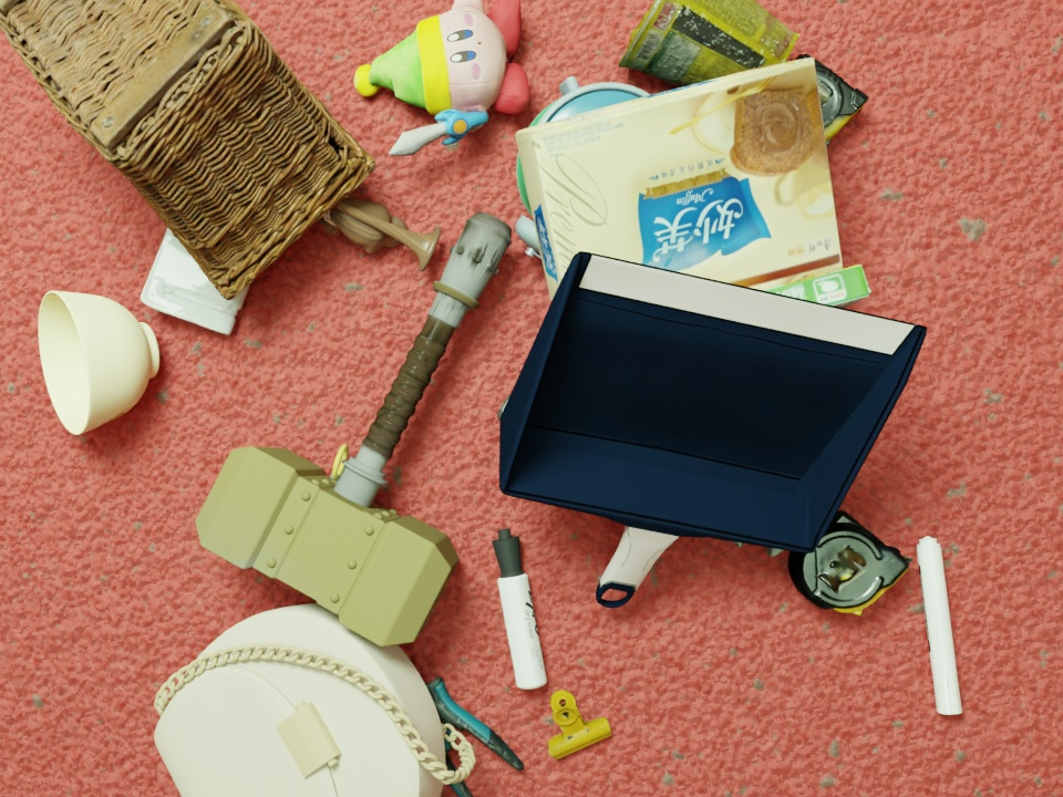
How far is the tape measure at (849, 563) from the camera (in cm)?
77.0
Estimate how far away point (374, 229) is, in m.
0.81
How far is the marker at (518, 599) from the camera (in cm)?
81.3
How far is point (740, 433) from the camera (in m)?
0.67
